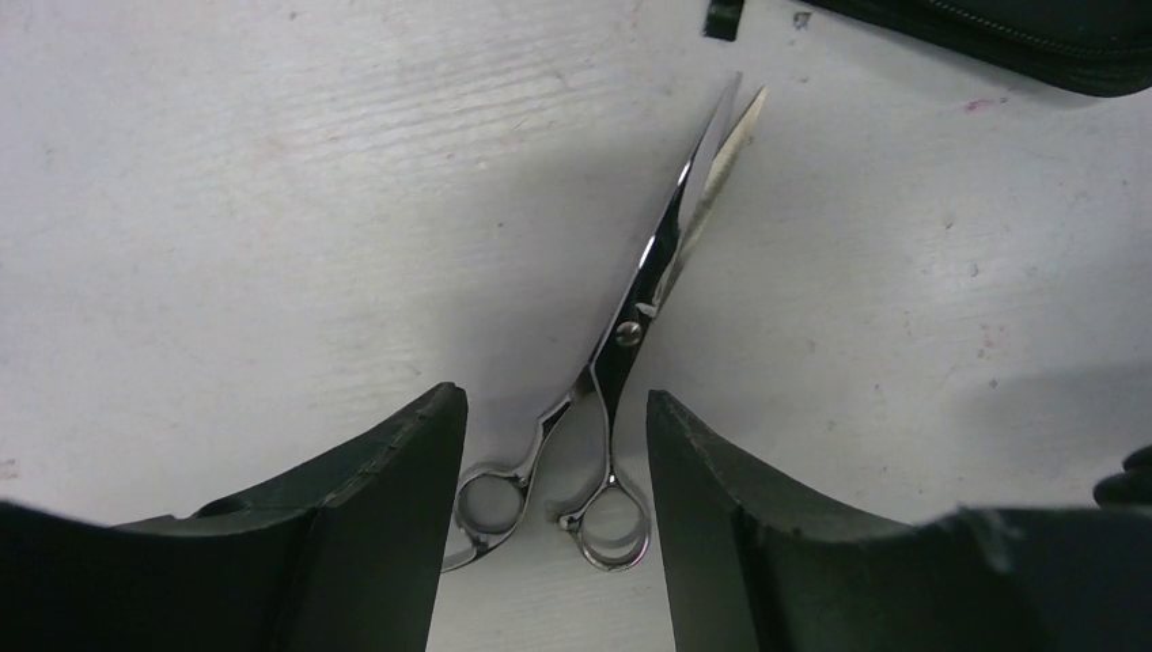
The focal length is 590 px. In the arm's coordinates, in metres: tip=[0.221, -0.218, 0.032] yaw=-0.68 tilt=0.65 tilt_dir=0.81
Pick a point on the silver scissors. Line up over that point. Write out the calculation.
Silver scissors: at (602, 379)
Spot straight below the gripper: (550, 372)
Error right in the picture ≈ 0.015 m
Error up in the picture ≈ -0.002 m
Picture right, in the arm's axes = (cos(yaw), sin(yaw)) = (cos(-0.68), sin(-0.68)) = (0.778, -0.629)
Picture up, in the arm's axes = (-sin(yaw), cos(yaw)) = (0.629, 0.778)
Move = error right × picture right + error up × picture up = 0.015 × (0.778, -0.629) + (-0.002) × (0.629, 0.778) = (0.010, -0.011) m
New position = tip + move = (0.221, -0.218) + (0.010, -0.011) = (0.231, -0.229) m
Length of the move = √(0.010² + (-0.011)²) = 0.015 m
Already lined up (within 0.02 m)? 0.015 < 0.02, so yes
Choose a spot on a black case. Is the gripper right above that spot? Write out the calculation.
Black case: at (1073, 44)
Spot straight below the gripper: (550, 372)
Error right in the picture ≈ 0.123 m
Error up in the picture ≈ 0.087 m
Picture right, in the arm's axes = (cos(yaw), sin(yaw)) = (cos(-0.68), sin(-0.68)) = (0.778, -0.629)
Picture up, in the arm's axes = (-sin(yaw), cos(yaw)) = (0.629, 0.778)
Move = error right × picture right + error up × picture up = 0.123 × (0.778, -0.629) + 0.087 × (0.629, 0.778) = (0.150, -0.010) m
New position = tip + move = (0.221, -0.218) + (0.150, -0.010) = (0.371, -0.228) m
Length of the move = √(0.150² + (-0.010)²) = 0.150 m
Lined up (within 0.02 m)? 0.150 ≥ 0.02, so no
